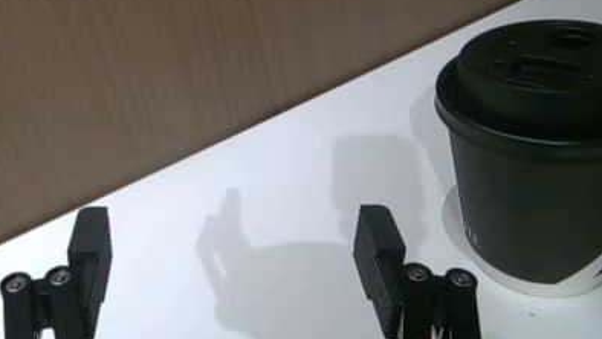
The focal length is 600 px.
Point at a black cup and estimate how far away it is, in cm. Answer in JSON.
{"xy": [556, 154], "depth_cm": 21.6}
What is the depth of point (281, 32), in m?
0.432
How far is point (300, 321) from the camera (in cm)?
28.7
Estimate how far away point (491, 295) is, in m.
0.276
